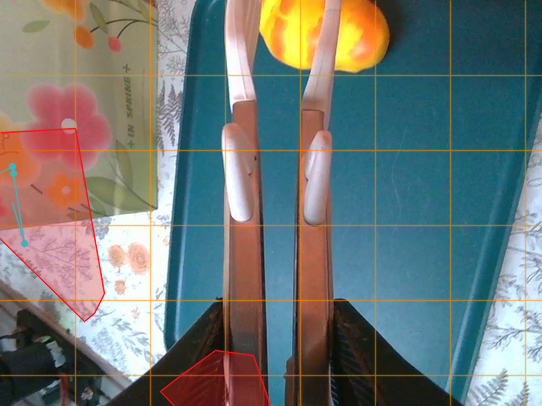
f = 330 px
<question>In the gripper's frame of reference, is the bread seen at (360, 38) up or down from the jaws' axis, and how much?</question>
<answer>up: 2.9 inches</answer>
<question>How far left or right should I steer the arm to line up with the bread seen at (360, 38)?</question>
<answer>right: 2.1 inches</answer>
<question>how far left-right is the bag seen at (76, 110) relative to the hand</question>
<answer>left: 6.4 inches</answer>
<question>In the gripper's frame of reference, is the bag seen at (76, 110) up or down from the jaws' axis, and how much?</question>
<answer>up: 0.8 inches</answer>
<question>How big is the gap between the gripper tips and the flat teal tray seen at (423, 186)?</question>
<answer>about 6.7 inches</answer>
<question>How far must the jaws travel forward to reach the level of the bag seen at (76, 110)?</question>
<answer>about 8.0 inches</answer>
